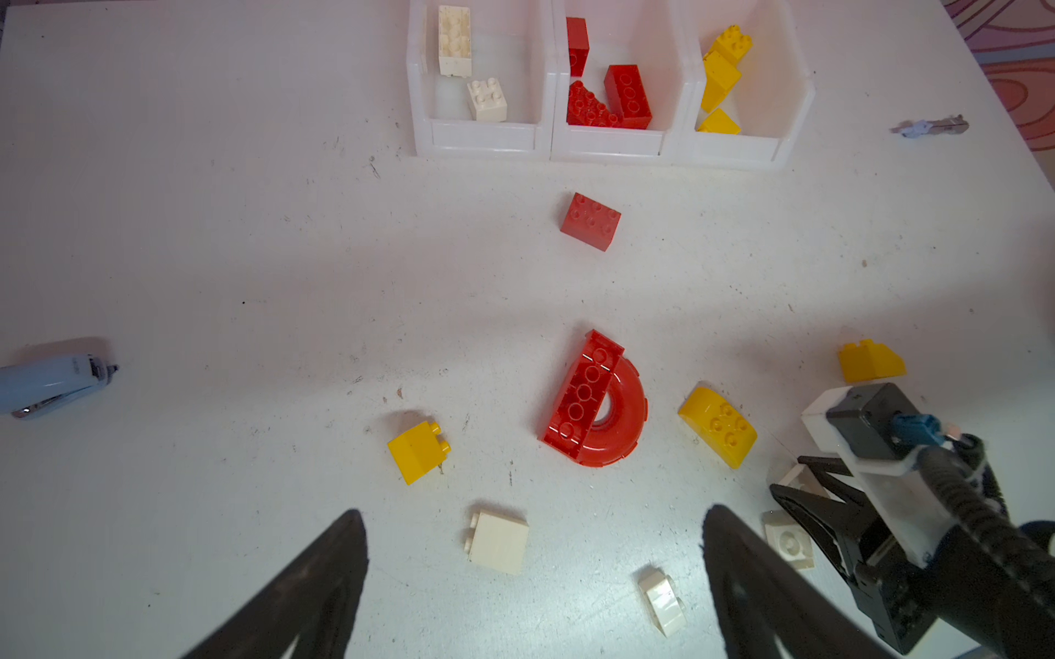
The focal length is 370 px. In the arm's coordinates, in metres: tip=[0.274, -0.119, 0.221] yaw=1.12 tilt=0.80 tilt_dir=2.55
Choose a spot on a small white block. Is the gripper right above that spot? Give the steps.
Small white block: pixel (668, 614)
Where the gripper would land: (490, 478)
Gap right in the picture ≈ 0.132 m
Gap up in the picture ≈ -0.087 m
Picture right, in the arm's axes = (cos(yaw), sin(yaw)) = (cos(1.12), sin(1.12)) = (0.436, 0.900)
Picture up, in the arm's axes = (-sin(yaw), cos(yaw)) = (-0.900, 0.436)
Move = gap right × picture right + gap up × picture up = 0.132 × (0.436, 0.900) + (-0.087) × (-0.900, 0.436) = (0.136, 0.081) m
New position = tip + move = (0.274, -0.119) + (0.136, 0.081) = (0.410, -0.038) m
Distance to move = √(0.136² + 0.081²) = 0.158 m
Lined up (within 0.02 m)? 0.158 ≥ 0.02, so no
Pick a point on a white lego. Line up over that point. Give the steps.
White lego: pixel (496, 545)
Where the gripper would land: (490, 478)
Gap right in the picture ≈ 0.006 m
Gap up in the picture ≈ -0.042 m
Picture right, in the arm's axes = (cos(yaw), sin(yaw)) = (cos(1.12), sin(1.12)) = (0.436, 0.900)
Picture up, in the arm's axes = (-sin(yaw), cos(yaw)) = (-0.900, 0.436)
Move = gap right × picture right + gap up × picture up = 0.006 × (0.436, 0.900) + (-0.042) × (-0.900, 0.436) = (0.040, -0.013) m
New position = tip + move = (0.274, -0.119) + (0.040, -0.013) = (0.314, -0.132) m
Distance to move = √(0.040² + (-0.013)²) = 0.042 m
Lined up before the move (within 0.02 m)? 0.042 ≥ 0.02, so no
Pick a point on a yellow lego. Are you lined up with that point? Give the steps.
Yellow lego: pixel (709, 415)
Where the gripper would land: (490, 478)
Gap right in the picture ≈ 0.181 m
Gap up in the picture ≈ 0.046 m
Picture right, in the arm's axes = (cos(yaw), sin(yaw)) = (cos(1.12), sin(1.12)) = (0.436, 0.900)
Picture up, in the arm's axes = (-sin(yaw), cos(yaw)) = (-0.900, 0.436)
Move = gap right × picture right + gap up × picture up = 0.181 × (0.436, 0.900) + 0.046 × (-0.900, 0.436) = (0.038, 0.183) m
New position = tip + move = (0.274, -0.119) + (0.038, 0.183) = (0.312, 0.064) m
Distance to move = √(0.038² + 0.183²) = 0.187 m
Lined up (within 0.02 m)? 0.187 ≥ 0.02, so no
